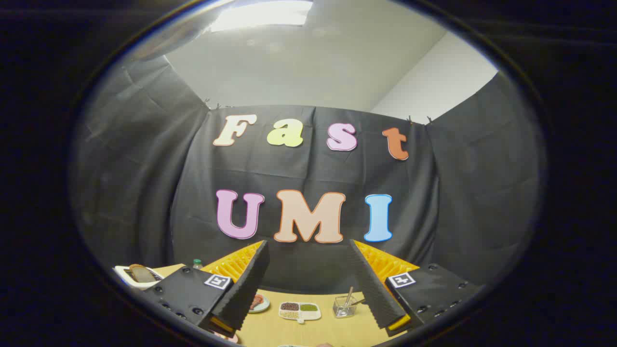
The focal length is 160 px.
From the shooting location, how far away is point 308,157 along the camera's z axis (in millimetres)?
837

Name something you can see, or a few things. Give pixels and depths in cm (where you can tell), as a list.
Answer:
- light wooden table (313,332)
- small plate (259,303)
- clear glass cup (342,310)
- brown bread slice (141,273)
- small bottle (197,263): 39.0 cm

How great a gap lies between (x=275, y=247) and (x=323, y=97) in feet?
6.477

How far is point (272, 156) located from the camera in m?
0.857

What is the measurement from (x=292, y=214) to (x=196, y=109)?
4.171 ft

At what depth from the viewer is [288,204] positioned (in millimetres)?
754

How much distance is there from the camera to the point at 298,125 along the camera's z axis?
3.053 ft

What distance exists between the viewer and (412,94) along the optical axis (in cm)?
115.2

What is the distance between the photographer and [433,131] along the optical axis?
33.02 inches

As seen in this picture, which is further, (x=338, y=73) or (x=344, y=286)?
(x=338, y=73)

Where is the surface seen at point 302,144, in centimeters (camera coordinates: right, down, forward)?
(-5.5, -22.9, 87.5)

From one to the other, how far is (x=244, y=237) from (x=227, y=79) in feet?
6.537

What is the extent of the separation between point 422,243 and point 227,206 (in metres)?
1.085

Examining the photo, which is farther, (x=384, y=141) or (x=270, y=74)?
(x=270, y=74)

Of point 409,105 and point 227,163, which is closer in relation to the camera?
point 227,163

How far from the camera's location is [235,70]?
1.240 metres

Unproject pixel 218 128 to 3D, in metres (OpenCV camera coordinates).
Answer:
(-0.712, -0.438, 0.980)

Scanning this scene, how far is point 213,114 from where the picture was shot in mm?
1046
